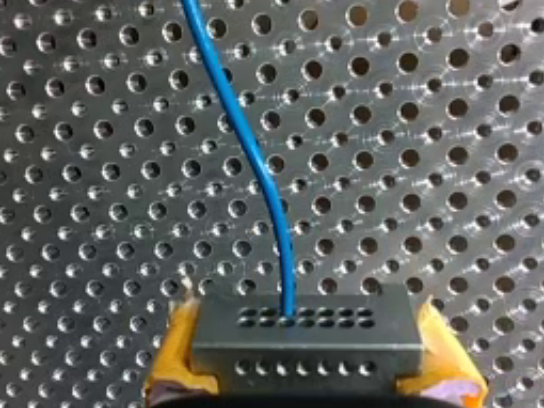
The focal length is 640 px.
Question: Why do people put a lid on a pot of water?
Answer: To help it boil faster

Question: Which one is closer up, the surface at (355, 58) or the surface at (412, 353)?
Answer: surface at (412, 353)

Question: What distance is the surface at (284, 364) from the camera at? In centimeters, please.
Answer: 11.8

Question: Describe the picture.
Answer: A blue cable runs down into a grey connector-like block with yellow material on both sides, in front of a metal surface full of round holes.

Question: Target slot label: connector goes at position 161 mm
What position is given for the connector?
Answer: The connector goes at position 161 mm.

Question: Please report the distance between the lens and the connector at (306, 332). In centimeters, please.
Answer: 12.0

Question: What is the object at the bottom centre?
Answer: It is a dark grey block with rows of holes, like a connector.

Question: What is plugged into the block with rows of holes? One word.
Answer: Cable

Question: distance camera the perforated table at (534, 176)
In centimeters, please.
Answer: 27.0

